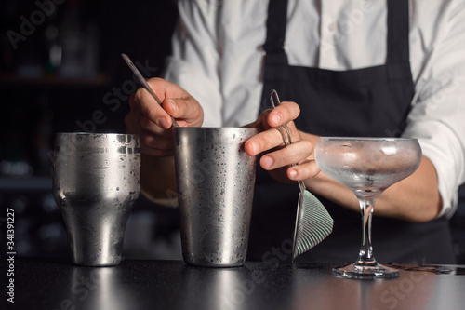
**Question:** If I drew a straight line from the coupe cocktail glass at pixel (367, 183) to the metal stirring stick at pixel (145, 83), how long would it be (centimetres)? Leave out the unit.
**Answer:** 28.9

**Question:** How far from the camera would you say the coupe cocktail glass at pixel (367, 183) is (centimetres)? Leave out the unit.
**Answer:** 93.7

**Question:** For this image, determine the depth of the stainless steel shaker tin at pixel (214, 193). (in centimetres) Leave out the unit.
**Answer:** 92.5

